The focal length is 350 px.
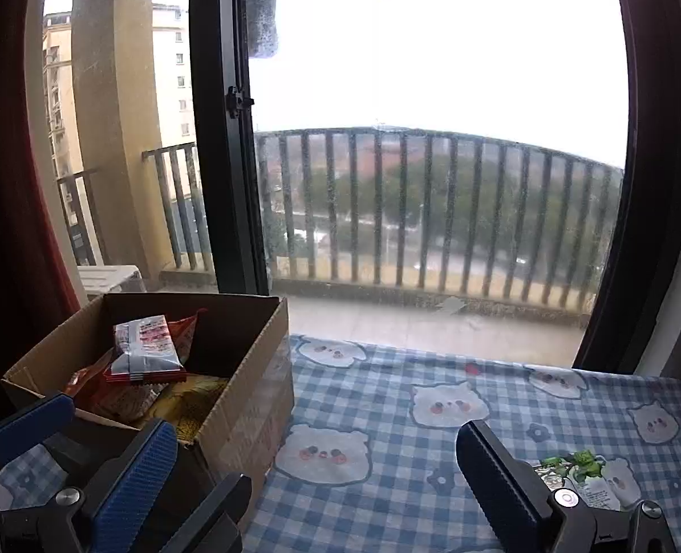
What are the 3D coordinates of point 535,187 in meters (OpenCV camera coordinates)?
(0.347, -0.168, 0.545)

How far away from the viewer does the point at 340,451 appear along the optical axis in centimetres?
33.3

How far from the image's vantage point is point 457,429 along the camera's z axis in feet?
1.173

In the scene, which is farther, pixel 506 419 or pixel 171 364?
pixel 506 419

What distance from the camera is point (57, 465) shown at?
10.61 inches

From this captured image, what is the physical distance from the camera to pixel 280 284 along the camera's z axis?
0.753 meters

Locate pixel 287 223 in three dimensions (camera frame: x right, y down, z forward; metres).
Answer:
(-0.104, -0.107, 0.689)

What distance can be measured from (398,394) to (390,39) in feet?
1.836

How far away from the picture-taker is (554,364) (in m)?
0.652

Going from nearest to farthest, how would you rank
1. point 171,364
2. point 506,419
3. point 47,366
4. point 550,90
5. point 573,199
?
point 171,364
point 47,366
point 506,419
point 550,90
point 573,199

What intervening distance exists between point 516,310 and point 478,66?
466 millimetres

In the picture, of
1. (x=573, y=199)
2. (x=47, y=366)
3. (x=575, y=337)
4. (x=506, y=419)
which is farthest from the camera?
(x=575, y=337)

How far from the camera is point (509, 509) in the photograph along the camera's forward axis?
0.069 meters

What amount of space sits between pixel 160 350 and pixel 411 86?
544mm

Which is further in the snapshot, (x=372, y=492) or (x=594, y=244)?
(x=594, y=244)

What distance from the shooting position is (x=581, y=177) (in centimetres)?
51.0

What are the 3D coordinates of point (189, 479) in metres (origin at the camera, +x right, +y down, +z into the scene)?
(-0.098, 0.131, 0.186)

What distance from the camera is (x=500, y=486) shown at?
7.6 cm

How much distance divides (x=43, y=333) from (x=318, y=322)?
2.154ft

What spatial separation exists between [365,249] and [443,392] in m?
0.337

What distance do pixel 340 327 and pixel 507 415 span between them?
17.60 inches

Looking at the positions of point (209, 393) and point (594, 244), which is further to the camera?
point (594, 244)

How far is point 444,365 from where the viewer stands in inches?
18.22
